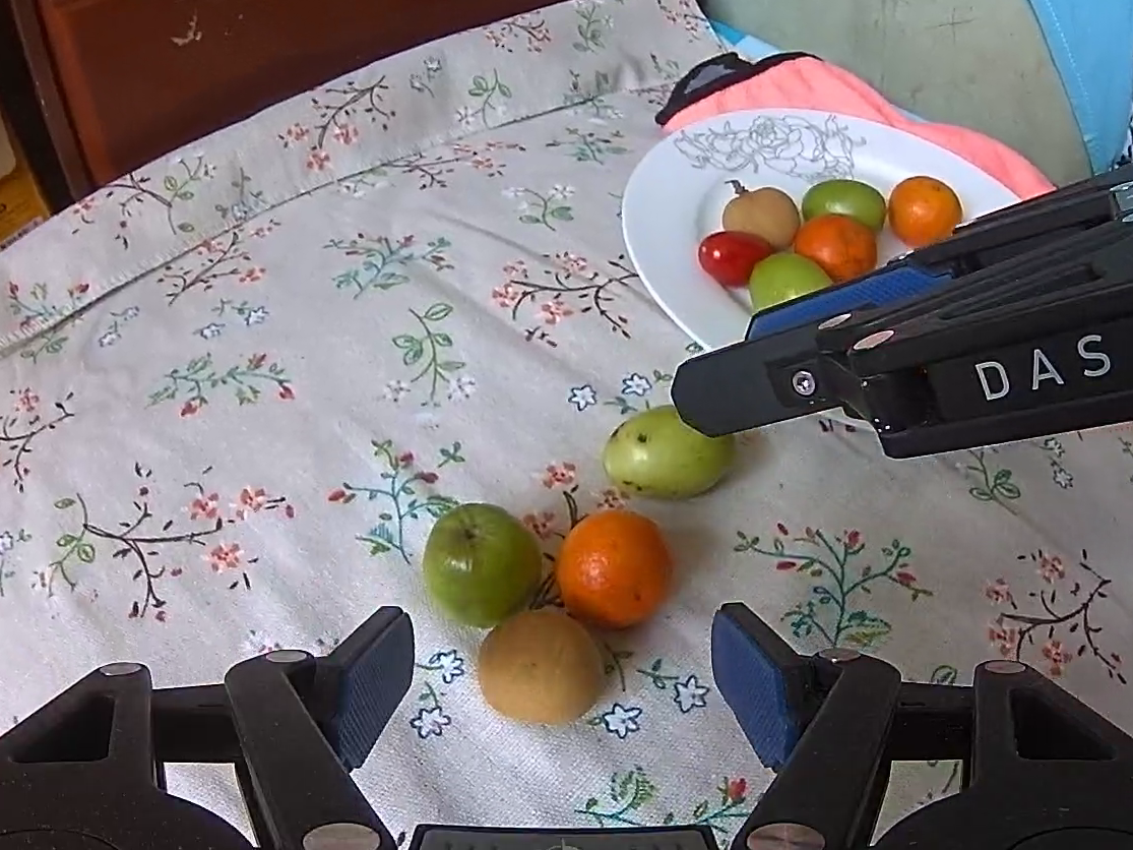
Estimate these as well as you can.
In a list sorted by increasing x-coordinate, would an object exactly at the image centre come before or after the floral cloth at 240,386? after
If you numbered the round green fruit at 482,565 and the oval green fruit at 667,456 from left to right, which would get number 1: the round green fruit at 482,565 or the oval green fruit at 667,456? the round green fruit
